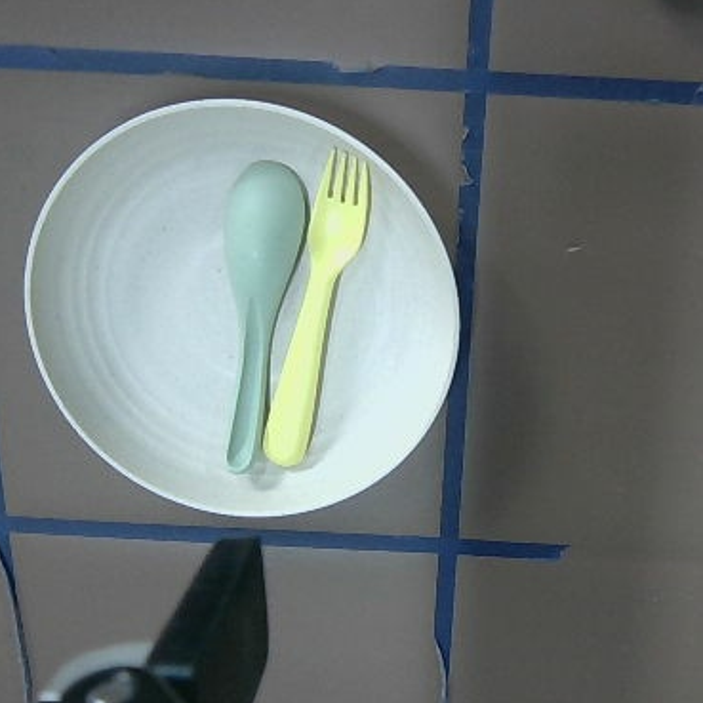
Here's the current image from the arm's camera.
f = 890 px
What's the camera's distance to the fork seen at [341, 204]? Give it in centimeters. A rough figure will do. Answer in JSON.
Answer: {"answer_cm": 41}
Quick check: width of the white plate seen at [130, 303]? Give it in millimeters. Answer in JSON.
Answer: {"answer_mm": 194}
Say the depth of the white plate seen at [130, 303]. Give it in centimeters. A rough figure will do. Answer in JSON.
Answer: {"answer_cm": 43}
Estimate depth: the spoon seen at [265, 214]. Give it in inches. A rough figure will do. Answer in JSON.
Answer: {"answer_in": 16}
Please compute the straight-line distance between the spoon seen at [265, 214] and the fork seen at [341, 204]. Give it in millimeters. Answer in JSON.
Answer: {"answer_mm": 34}
